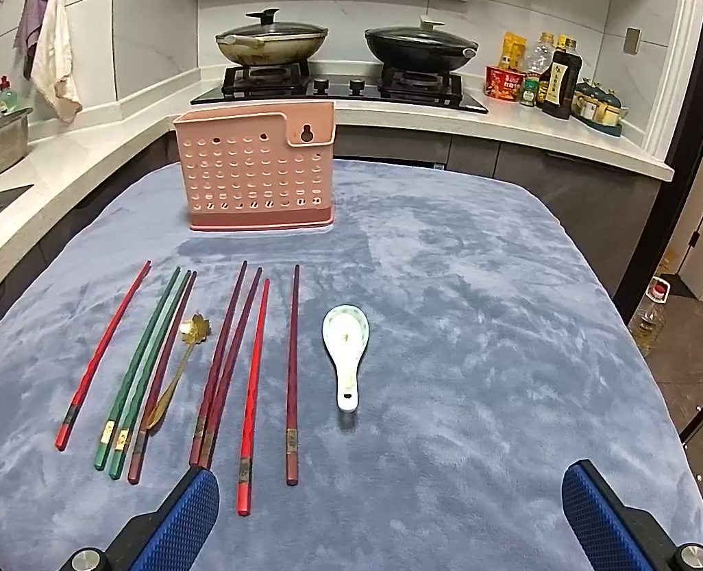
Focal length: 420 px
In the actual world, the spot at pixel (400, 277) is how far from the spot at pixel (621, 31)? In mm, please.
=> ~1415 millimeters
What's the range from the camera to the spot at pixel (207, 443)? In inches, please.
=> ~10.3 inches
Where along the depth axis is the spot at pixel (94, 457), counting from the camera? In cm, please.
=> ~25.0 centimeters
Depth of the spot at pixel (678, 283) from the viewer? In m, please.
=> ~1.974 meters
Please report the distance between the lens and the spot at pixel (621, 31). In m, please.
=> ~1.066 meters
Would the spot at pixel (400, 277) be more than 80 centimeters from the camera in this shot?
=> no
